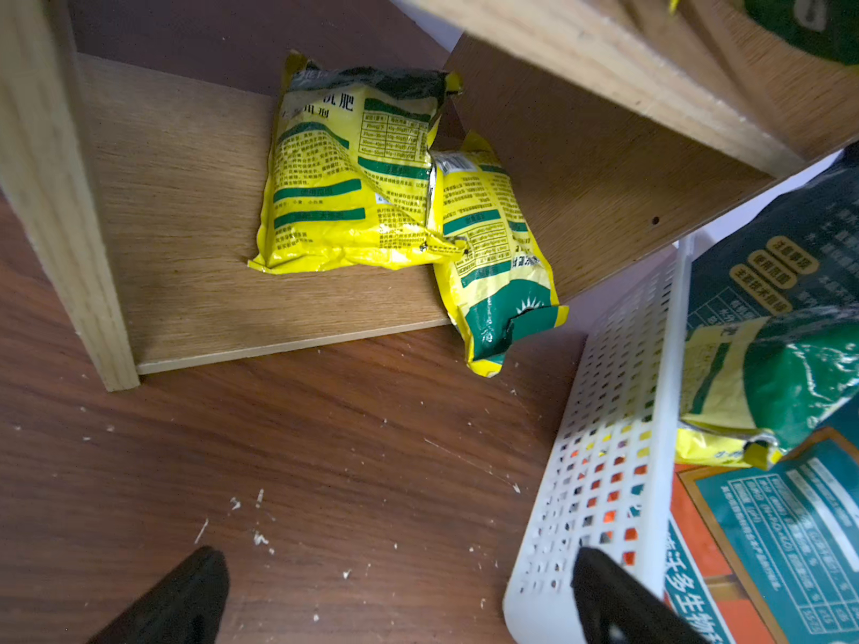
> Which border of the image, left or right, is farther from the white basket at <606, 486>?
(A) right (B) left
B
> Would a gripper entering from the left border of the photo reach the white basket at <606, 486> sooner than one entering from the right border?
(A) yes (B) no
B
